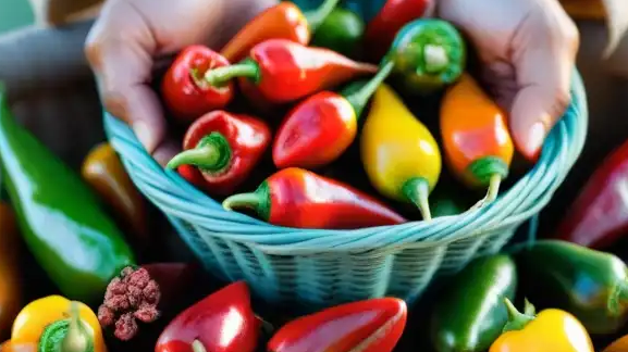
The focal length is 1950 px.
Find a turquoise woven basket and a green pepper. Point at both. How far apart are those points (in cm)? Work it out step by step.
Turquoise woven basket: at (345, 251), depth ≈ 82.5 cm
Green pepper: at (56, 211), depth ≈ 90.9 cm
Difference across the image ≈ 13.5 cm
Depth difference = 90.9 − 82.5 = 8.4 cm
Straight-line distance = √(difference across the image² + depth difference²) = √(13.5² + 8.4²) = 15.9 cm
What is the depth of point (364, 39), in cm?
96.7
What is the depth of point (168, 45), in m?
0.919
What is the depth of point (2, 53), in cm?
97.3
